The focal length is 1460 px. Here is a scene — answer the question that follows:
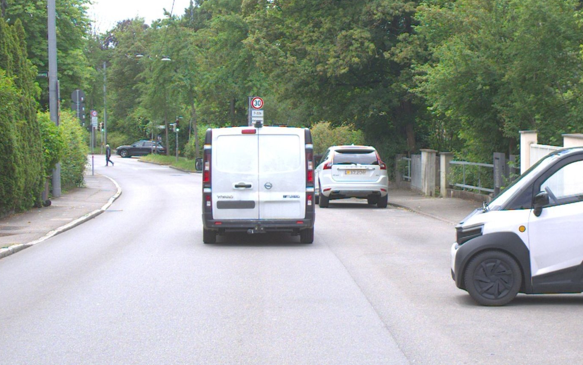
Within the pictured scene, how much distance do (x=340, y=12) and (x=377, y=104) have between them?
3.72 m

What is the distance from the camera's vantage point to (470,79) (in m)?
35.5

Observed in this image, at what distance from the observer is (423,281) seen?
17.3 meters

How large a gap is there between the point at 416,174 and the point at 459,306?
37.5 metres

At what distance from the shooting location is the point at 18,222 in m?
31.0

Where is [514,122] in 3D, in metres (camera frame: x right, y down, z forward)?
(5.72, -1.54, 37.39)

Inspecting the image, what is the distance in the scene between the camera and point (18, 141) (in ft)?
108

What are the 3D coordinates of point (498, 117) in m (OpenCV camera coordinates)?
(5.18, -1.61, 36.57)

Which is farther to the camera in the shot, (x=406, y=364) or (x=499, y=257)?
(x=499, y=257)

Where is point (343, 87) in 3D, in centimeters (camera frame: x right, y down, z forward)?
(187, -337, 5220)

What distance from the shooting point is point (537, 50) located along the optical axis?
35090mm

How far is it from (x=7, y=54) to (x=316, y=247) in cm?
1025

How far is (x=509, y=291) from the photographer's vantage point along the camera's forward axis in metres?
14.2

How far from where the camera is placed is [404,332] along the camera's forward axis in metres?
12.6

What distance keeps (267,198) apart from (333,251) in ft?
4.55

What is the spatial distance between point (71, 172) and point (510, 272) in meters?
34.5

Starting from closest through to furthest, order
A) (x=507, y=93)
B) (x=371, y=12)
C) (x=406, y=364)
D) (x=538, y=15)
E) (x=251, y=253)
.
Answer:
1. (x=406, y=364)
2. (x=251, y=253)
3. (x=538, y=15)
4. (x=507, y=93)
5. (x=371, y=12)

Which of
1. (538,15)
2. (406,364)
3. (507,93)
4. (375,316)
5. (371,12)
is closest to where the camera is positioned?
(406,364)

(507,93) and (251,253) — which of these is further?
(507,93)

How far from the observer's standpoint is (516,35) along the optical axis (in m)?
37.4

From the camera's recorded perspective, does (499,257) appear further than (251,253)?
No

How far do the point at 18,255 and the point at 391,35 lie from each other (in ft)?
95.3

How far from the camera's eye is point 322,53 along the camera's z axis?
165ft
